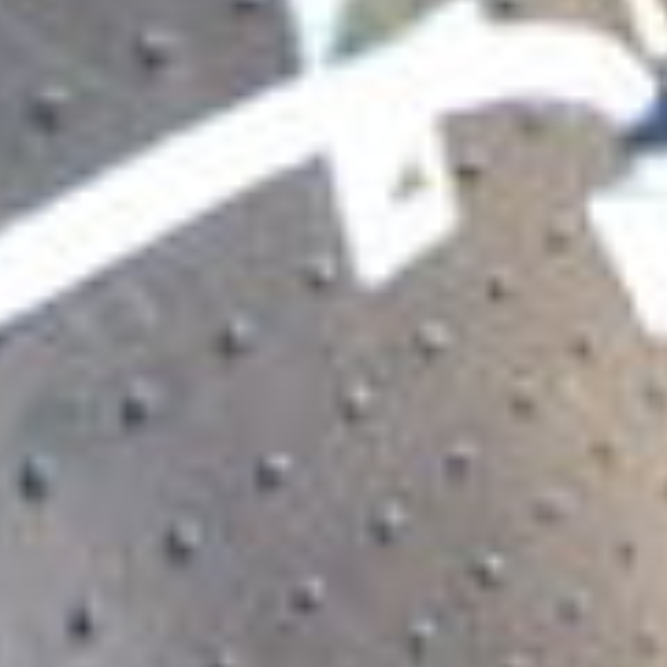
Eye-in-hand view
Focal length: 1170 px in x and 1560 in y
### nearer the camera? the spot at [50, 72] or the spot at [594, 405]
spot at [50, 72]

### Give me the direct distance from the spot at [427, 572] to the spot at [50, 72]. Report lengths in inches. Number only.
5.1

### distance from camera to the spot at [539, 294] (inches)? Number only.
12.0

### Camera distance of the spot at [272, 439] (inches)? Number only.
10.2

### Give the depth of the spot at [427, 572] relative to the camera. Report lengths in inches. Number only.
11.3

